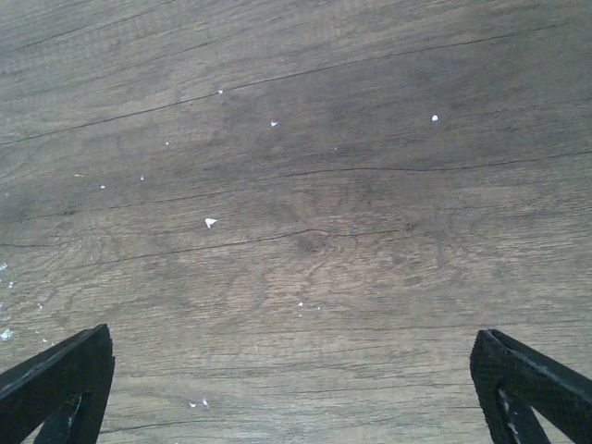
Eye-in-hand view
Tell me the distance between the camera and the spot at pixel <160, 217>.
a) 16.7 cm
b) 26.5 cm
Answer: b)
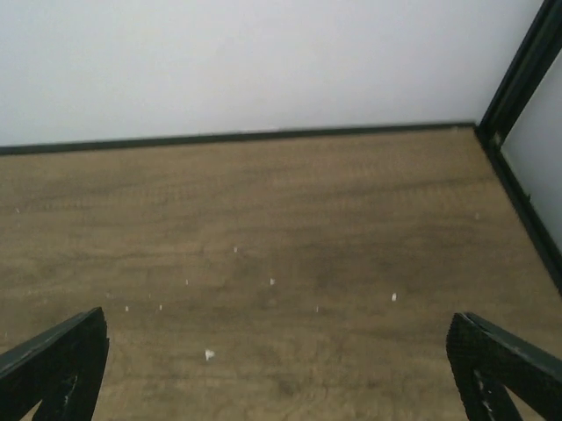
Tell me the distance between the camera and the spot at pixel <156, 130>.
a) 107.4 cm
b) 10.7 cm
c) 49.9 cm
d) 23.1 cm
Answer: c)
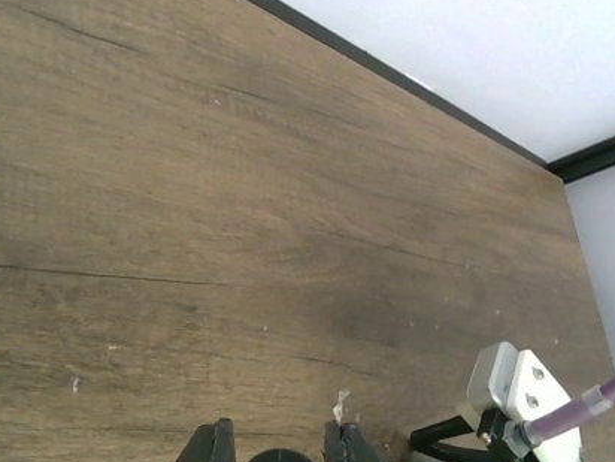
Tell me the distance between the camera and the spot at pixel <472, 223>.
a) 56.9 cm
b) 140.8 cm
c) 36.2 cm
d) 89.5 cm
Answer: a)
